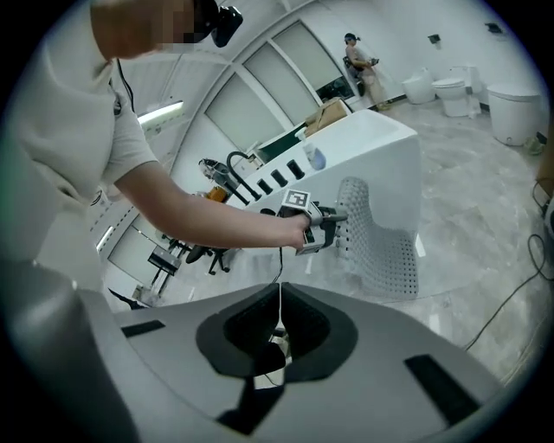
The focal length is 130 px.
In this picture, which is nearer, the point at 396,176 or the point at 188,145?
the point at 396,176

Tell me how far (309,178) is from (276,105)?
3.071 metres

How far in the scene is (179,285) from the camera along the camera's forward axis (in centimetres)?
241.1

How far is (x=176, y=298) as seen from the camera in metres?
2.121

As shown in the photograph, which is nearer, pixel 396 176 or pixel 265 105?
pixel 396 176

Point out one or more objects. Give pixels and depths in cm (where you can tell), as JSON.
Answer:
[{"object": "tub", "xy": [381, 143], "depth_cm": 35.5}, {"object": "mat", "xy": [381, 243]}]

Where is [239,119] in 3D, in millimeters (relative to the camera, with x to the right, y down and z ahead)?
(-1051, -2623, 2828)

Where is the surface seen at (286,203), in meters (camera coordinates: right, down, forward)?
(0.017, -0.043, 0.319)

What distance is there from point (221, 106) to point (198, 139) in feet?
4.293

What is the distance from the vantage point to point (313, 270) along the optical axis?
0.866m

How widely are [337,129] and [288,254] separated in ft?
3.466

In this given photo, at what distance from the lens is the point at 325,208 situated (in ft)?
1.116

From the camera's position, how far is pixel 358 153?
0.400 metres

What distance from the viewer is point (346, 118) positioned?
30.73 inches

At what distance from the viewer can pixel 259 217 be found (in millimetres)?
292

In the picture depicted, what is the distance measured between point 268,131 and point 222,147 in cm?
152.9

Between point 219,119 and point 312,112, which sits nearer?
point 312,112

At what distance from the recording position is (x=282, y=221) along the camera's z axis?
1.001 ft
